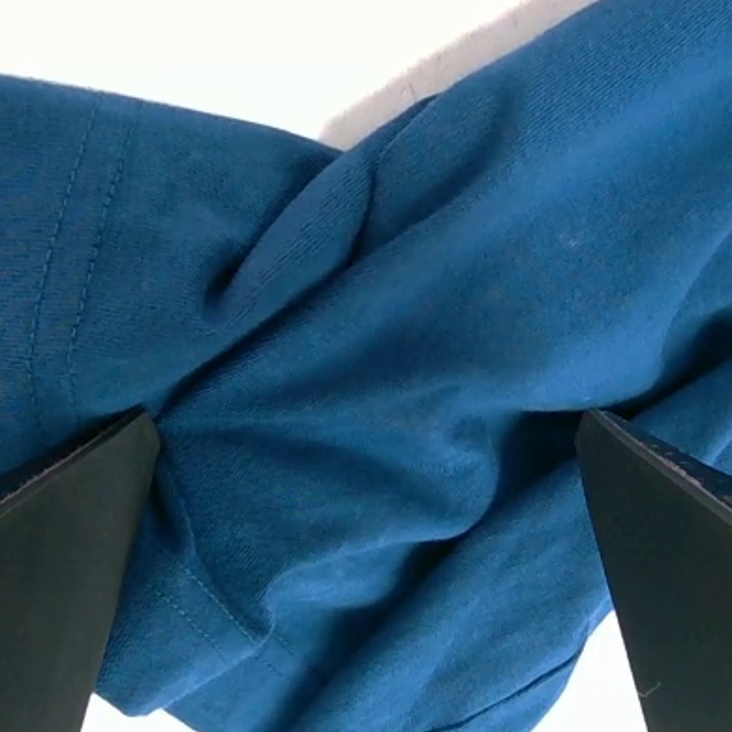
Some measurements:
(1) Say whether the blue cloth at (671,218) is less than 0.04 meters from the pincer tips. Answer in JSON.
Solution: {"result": false}
